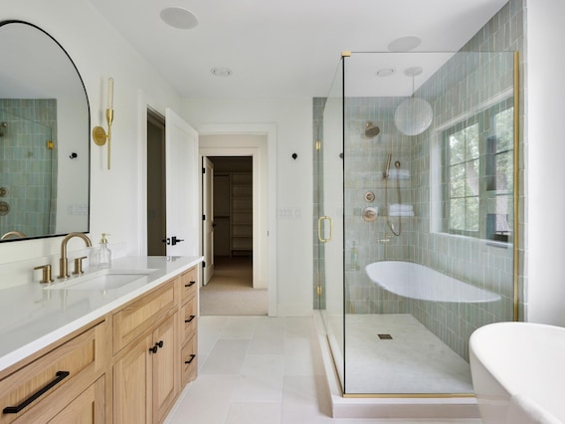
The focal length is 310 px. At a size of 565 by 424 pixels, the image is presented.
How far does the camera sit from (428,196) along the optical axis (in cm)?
193

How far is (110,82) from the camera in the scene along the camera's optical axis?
1.96 metres

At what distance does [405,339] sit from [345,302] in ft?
1.43

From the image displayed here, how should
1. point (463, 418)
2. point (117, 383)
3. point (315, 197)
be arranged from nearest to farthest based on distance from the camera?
point (117, 383)
point (463, 418)
point (315, 197)

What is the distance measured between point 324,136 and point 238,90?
43.3 inches

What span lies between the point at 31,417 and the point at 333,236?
2.02m

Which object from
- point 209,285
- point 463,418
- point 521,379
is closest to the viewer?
point 521,379

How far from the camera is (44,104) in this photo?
1.56 metres

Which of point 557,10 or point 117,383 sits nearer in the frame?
point 117,383

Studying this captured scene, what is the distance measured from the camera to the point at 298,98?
3499 millimetres

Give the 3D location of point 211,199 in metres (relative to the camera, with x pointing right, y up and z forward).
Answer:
(-1.21, 0.21, 5.32)

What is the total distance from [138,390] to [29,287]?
26.2 inches

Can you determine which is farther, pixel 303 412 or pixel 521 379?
pixel 303 412

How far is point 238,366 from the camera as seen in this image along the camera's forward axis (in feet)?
7.85

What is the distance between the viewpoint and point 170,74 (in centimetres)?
294

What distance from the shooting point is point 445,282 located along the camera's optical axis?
1.99 m

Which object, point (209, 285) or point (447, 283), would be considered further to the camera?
point (209, 285)

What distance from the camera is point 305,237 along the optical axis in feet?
11.5

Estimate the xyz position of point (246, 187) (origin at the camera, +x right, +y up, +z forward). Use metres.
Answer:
(-0.89, 0.60, 7.63)

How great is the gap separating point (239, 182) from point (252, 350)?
5.38m

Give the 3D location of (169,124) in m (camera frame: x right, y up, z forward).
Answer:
(-0.97, 0.75, 2.68)

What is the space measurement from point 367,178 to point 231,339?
6.47 ft

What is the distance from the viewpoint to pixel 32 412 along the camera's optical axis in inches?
33.3
